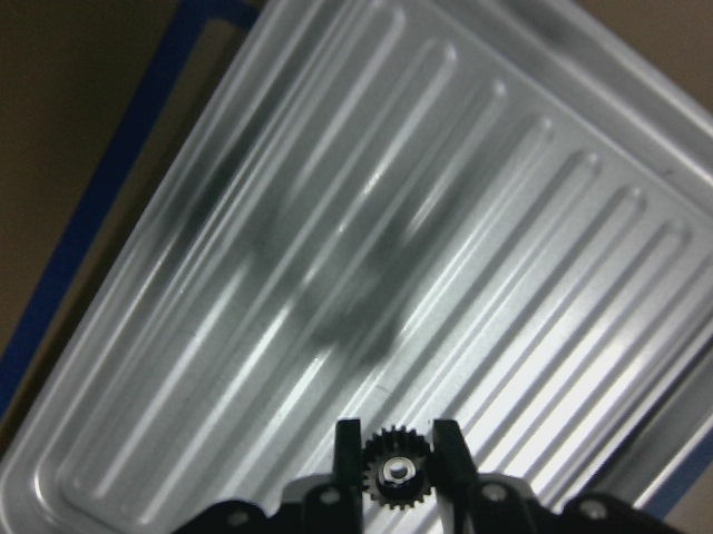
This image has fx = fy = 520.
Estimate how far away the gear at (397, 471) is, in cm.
13.0
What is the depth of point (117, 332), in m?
0.18
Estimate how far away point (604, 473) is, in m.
0.19
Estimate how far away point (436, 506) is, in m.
0.11
